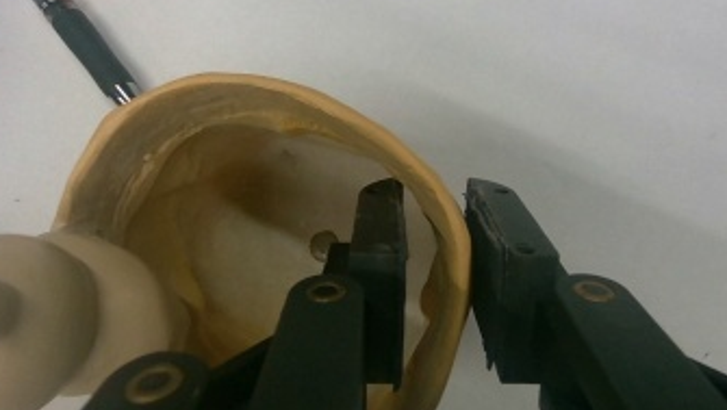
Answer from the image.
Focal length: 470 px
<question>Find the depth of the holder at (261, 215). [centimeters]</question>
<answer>Looks like 14.3 cm.</answer>
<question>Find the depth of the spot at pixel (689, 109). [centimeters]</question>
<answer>Looks like 13.3 cm.</answer>
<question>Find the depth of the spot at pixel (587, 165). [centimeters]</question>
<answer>Looks like 13.9 cm.</answer>
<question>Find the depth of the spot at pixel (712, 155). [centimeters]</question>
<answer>Looks like 13.1 cm.</answer>
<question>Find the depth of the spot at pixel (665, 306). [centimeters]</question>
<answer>Looks like 13.1 cm.</answer>
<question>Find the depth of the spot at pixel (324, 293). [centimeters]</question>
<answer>Looks like 7.4 cm.</answer>
